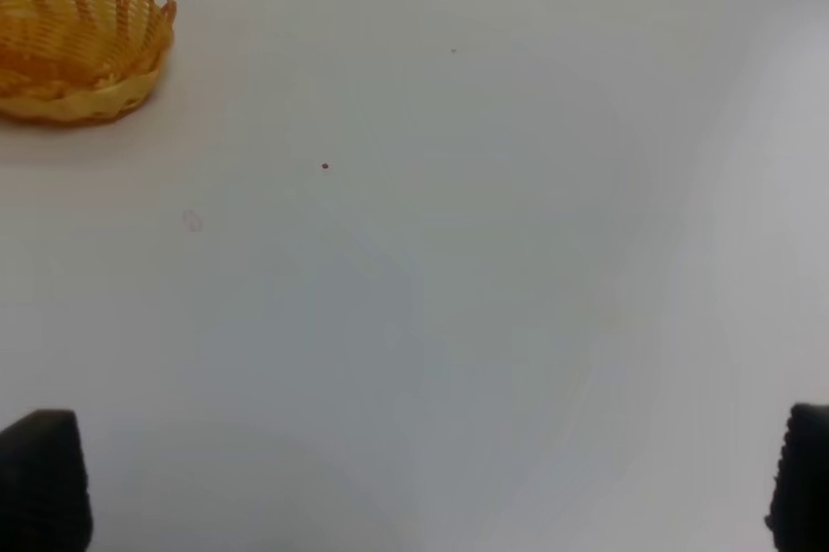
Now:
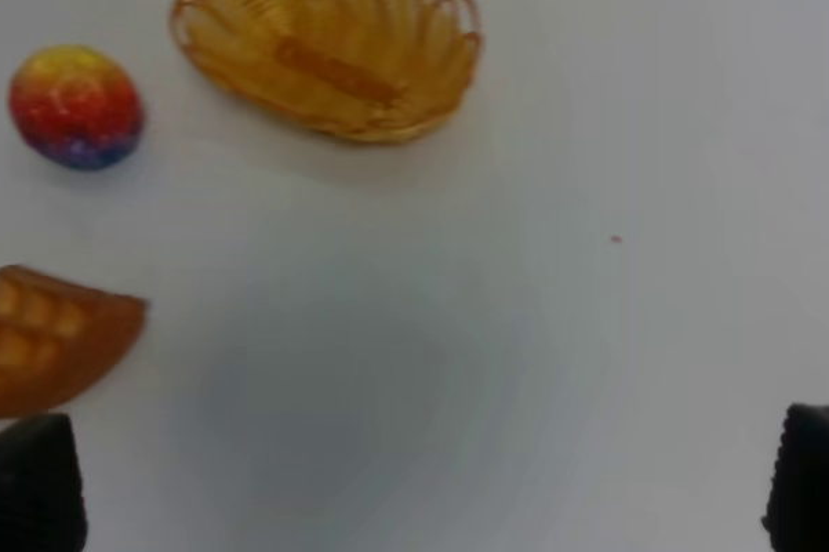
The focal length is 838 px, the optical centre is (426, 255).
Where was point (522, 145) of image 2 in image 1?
[232, 110]
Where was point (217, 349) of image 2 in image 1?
out of view
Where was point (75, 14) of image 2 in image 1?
out of view
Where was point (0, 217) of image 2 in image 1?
out of view
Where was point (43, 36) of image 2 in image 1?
out of view
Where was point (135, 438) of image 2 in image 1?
out of view
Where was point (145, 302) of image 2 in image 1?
out of view
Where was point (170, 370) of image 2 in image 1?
out of view
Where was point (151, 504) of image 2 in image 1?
out of view
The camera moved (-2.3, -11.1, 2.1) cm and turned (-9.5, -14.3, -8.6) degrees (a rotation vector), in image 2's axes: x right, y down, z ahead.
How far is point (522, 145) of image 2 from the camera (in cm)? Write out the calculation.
Same point in image 1: (232, 110)
Lens distortion: small
Without the rotation = (232, 110) rotated by (9.5, 14.3, 8.6) degrees = (475, -46)
Shift in y = -46 - 145 = -191 px
Pixels from centre = -46 - 255 = -301 px
Depth = (focal length * move down - pixels from centre * move ahead) / shift = (838 * (-11.1) - (-301) * 2.1) / (-191) = (-9301.8 - (-632.1)) / (-191) = -8669.7 / (-191) = 45.4 cm
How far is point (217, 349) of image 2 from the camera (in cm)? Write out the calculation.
Same point in image 1: out of view, so can't triangulate
Depth by eye ≈ 42.4 cm
